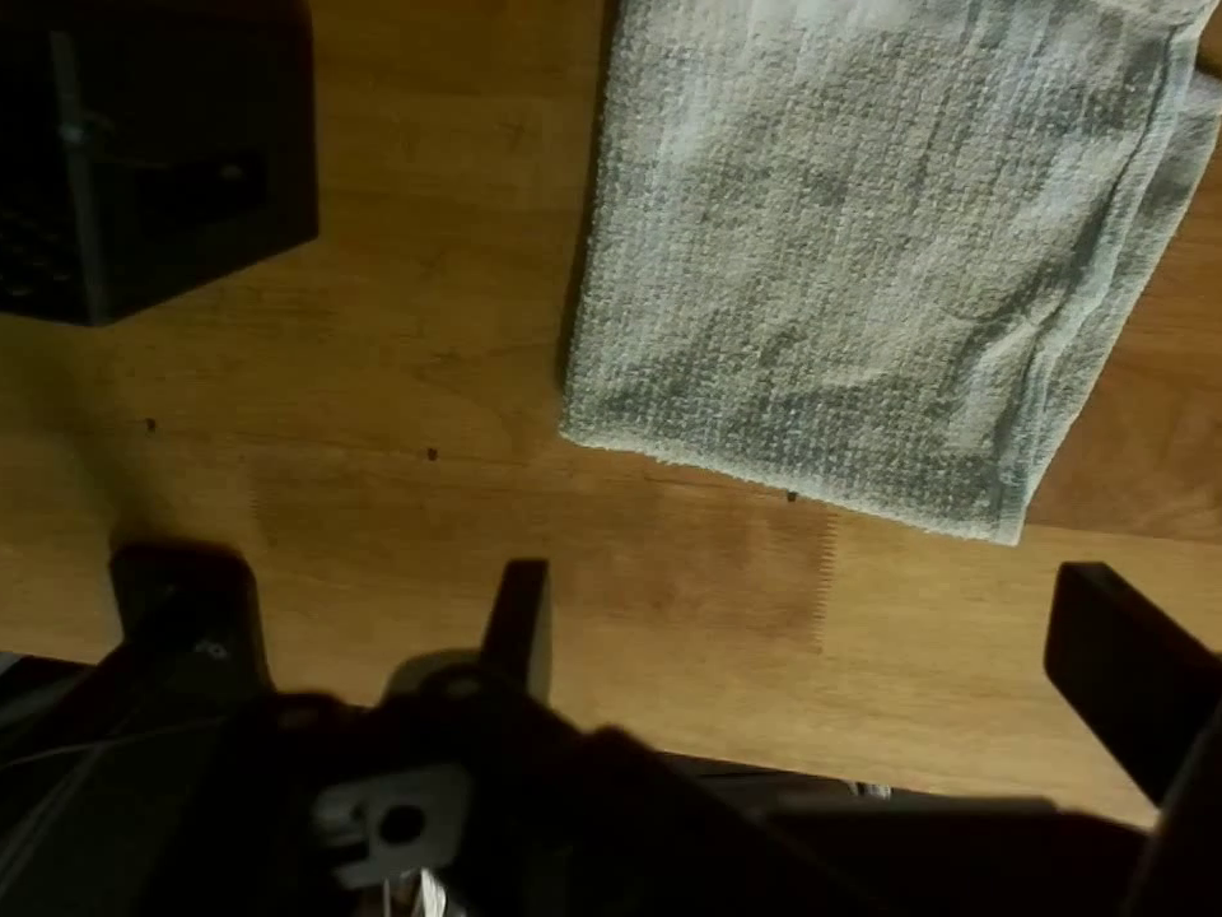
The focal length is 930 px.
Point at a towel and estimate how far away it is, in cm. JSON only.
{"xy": [826, 256], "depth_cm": 34.8}
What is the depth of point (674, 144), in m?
0.34
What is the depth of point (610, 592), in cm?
44.1
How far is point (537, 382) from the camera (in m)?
0.40
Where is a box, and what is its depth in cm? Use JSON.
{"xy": [203, 205], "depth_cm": 32.0}
